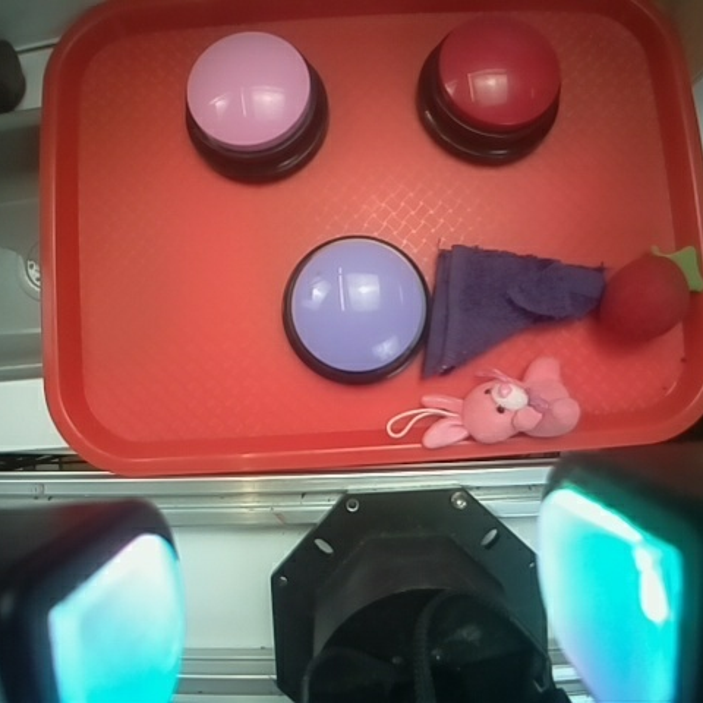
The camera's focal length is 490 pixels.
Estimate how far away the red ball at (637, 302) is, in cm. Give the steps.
True size ≈ 5.2 cm
Edges: (599, 321), (685, 279)
Size in the image = √((685 - 599)² + (321 - 279)²) = 96 px
Depth = focal length · true size / size in the image = 490 · 5.2 / 96 = 26.5 cm
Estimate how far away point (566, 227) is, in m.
0.30
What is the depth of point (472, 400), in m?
0.27
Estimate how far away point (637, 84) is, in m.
0.31
